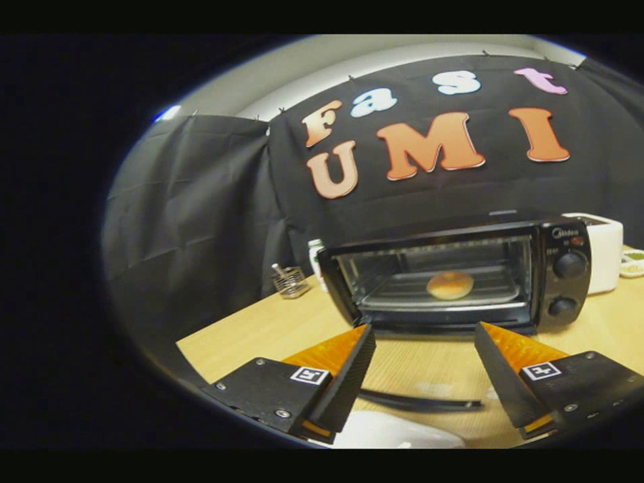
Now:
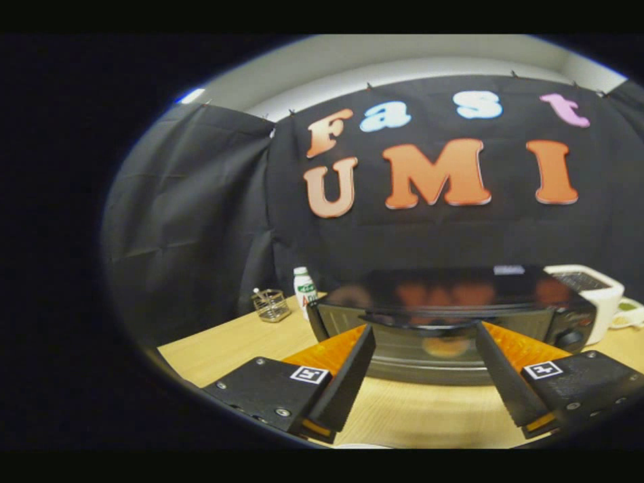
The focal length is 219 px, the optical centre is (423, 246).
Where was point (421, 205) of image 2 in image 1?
[420, 174]
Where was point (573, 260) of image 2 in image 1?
[574, 210]
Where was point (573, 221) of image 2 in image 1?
[569, 177]
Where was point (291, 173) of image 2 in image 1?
[294, 162]
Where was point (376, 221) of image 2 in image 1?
[381, 194]
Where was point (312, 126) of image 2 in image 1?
[305, 119]
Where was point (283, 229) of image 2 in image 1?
[295, 216]
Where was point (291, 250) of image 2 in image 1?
[306, 235]
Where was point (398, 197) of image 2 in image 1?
[398, 170]
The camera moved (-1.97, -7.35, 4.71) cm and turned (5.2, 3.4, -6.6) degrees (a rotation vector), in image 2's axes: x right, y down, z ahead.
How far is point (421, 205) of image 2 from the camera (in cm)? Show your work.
Same point in image 1: (420, 174)
Lens distortion: too large to triangulate
Depth ≈ 76.8 cm
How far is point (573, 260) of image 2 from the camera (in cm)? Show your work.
Same point in image 1: (574, 210)
Lens distortion: too large to triangulate
Depth ≈ 67.3 cm
